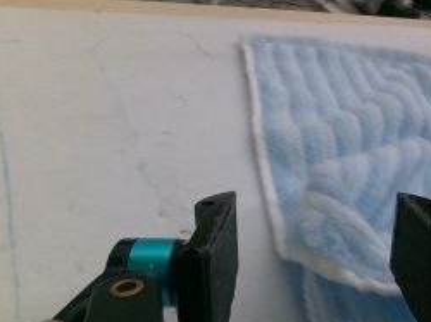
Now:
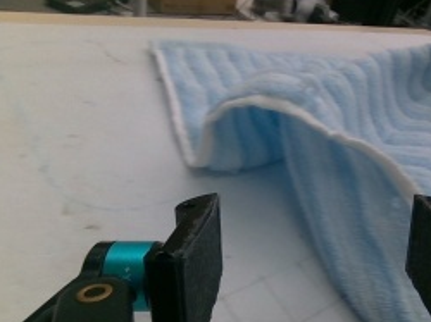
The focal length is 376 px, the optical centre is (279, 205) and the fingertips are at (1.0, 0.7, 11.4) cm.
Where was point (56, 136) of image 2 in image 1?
[151, 133]
